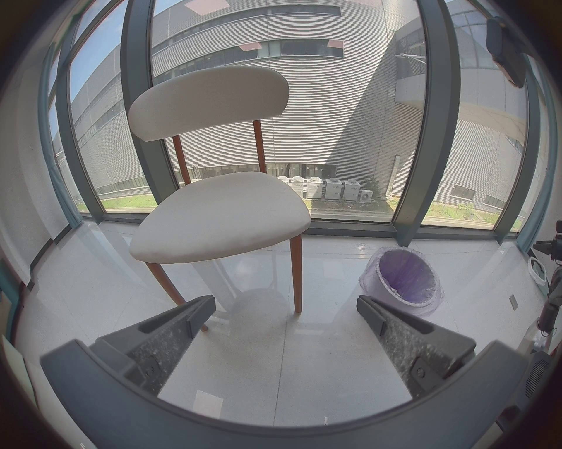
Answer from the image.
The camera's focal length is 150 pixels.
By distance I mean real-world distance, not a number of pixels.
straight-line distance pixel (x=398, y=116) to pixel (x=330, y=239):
70.9 centimetres.
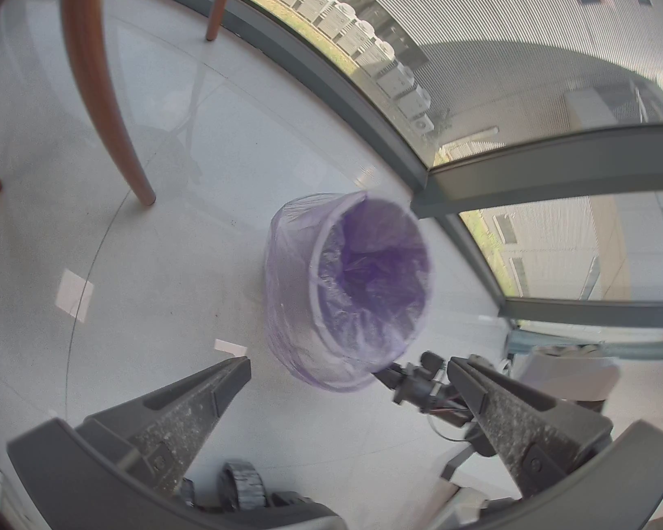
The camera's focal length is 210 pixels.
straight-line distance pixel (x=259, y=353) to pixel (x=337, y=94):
62.5 centimetres.
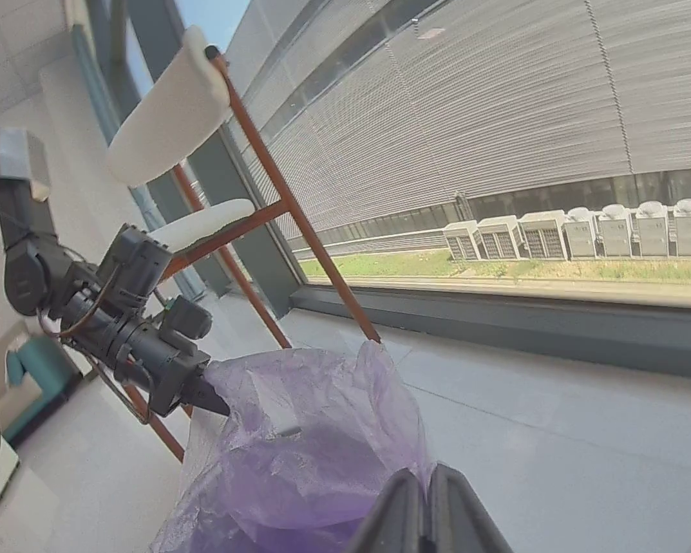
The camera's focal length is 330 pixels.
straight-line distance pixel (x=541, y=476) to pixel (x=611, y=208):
34.4 centimetres.
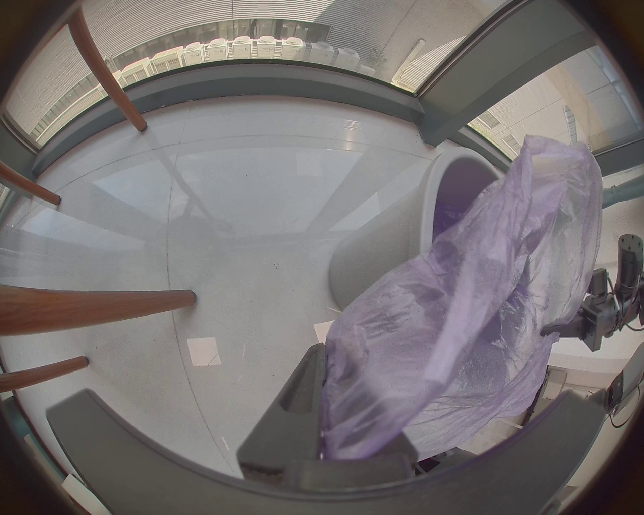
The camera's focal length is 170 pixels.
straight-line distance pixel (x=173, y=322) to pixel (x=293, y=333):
20.9 centimetres.
